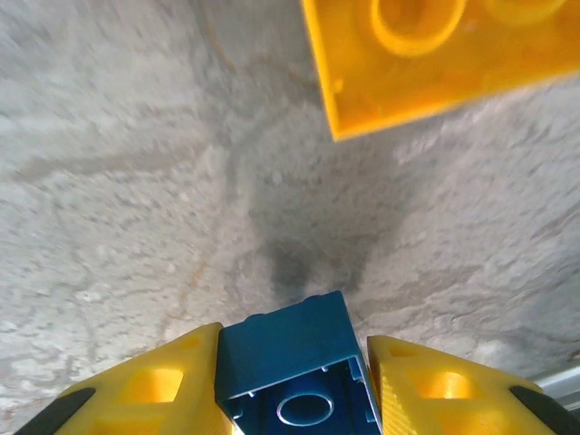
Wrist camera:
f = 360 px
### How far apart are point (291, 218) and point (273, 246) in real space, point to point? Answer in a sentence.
The distance separating point (291, 218) and point (273, 246) is roughly 0.9 cm.

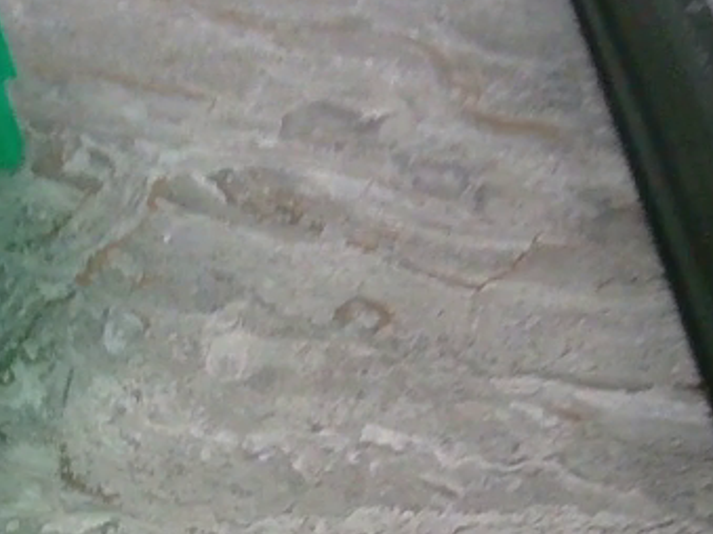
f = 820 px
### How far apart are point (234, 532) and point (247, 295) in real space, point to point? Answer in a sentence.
The distance separating point (234, 532) and point (247, 295) is roughly 6.7 cm.

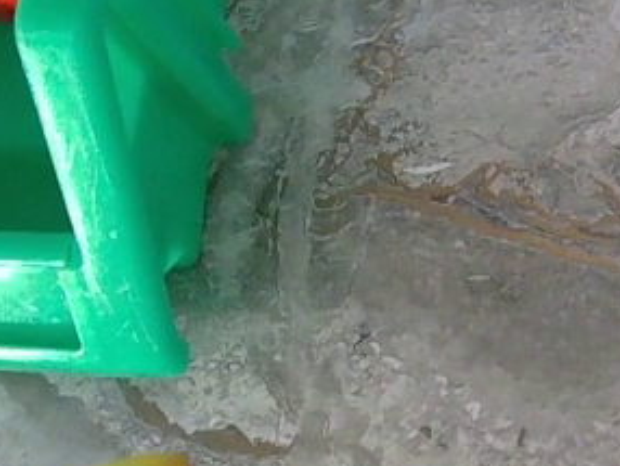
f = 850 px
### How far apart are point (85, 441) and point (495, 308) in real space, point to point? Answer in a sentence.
The distance separating point (85, 441) and point (495, 308) is roughly 8.8 cm.

